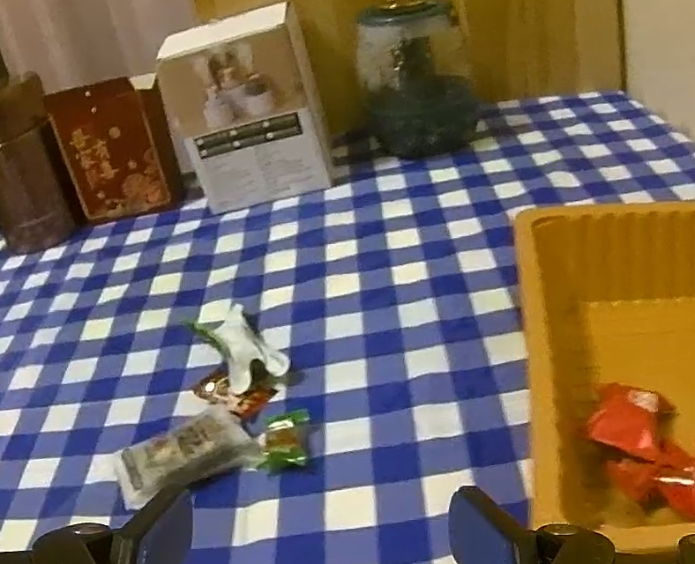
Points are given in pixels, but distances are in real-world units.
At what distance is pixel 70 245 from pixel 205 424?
40.0 cm

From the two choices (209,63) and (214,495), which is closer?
(214,495)

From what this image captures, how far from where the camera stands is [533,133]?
70.3 centimetres

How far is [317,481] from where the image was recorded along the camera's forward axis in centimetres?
36.5

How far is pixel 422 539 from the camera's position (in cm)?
31.7

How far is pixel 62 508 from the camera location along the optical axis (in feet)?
1.24

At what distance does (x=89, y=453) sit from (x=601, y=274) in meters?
0.38

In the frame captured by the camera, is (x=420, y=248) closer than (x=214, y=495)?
No

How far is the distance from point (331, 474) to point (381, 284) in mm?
190

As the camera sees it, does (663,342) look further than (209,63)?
No

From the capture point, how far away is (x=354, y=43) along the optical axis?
0.67 m

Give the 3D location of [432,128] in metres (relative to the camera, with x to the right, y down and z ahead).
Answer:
(0.089, -0.162, 0.675)

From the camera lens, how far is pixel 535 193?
0.60 m

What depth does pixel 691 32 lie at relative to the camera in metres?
0.58

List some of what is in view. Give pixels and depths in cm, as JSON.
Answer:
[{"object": "orange plastic tray", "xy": [551, 348], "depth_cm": 33.1}]

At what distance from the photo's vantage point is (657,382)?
0.37m

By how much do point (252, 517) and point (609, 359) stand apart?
241 millimetres

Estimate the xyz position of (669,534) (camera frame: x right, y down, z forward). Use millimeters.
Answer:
(127, 95, 221)
